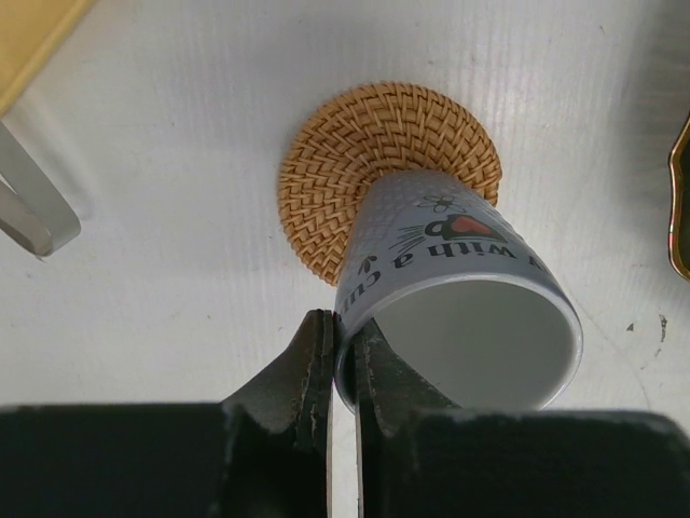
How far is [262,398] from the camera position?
3.08 inches

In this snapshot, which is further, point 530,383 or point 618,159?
point 618,159

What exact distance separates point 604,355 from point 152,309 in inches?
9.49

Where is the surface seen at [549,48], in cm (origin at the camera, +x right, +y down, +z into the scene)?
(8.0, -8.3, 18.2)

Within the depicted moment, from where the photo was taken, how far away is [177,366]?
0.262m

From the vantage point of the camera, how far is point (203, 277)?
0.236 metres

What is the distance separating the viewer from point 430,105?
19.1cm

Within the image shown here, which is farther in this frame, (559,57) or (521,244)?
(559,57)

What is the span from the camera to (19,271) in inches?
9.40

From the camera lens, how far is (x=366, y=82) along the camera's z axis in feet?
0.625

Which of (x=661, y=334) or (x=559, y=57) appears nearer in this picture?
(x=559, y=57)

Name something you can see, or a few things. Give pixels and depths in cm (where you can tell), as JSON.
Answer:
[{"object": "woven brown coaster", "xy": [373, 150], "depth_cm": 19.9}, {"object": "grey-blue mug", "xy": [458, 290]}]

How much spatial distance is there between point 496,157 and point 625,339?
0.414 ft

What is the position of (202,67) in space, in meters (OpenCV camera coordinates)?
(-0.058, -0.078, 0.191)

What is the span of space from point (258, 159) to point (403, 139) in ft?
0.210

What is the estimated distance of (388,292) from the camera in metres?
0.114

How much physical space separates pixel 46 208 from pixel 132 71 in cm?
7.2

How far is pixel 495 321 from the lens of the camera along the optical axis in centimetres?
14.7
